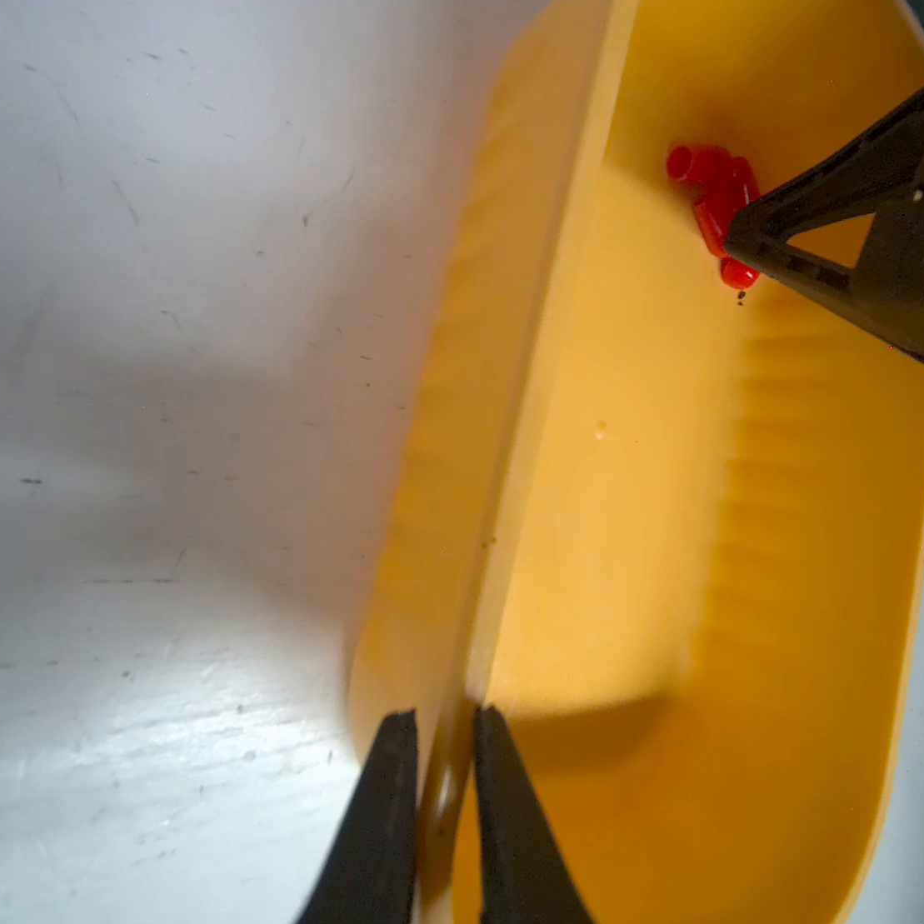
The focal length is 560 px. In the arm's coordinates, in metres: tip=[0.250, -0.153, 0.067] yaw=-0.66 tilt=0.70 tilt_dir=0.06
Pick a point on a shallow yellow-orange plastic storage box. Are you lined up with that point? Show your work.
Shallow yellow-orange plastic storage box: at (656, 553)
Going straight down, the gripper lands at: (328, 624)
Offset right in the picture ≈ 0.112 m
Offset up in the picture ≈ 0.004 m
Picture right, in the arm's axes = (cos(yaw), sin(yaw)) = (cos(-0.66), sin(-0.66)) = (0.790, -0.613)
Picture up, in the arm's axes = (-sin(yaw), cos(yaw)) = (0.613, 0.790)
Move = offset right × picture right + offset up × picture up = 0.112 × (0.790, -0.613) + 0.004 × (0.613, 0.790) = (0.091, -0.065) m
Target = tip + move = (0.250, -0.153) + (0.091, -0.065) = (0.341, -0.218) m
Length of the move = √(0.091² + (-0.065)²) = 0.112 m
Lined up (within 0.02 m)? 0.112 ≥ 0.02, so no
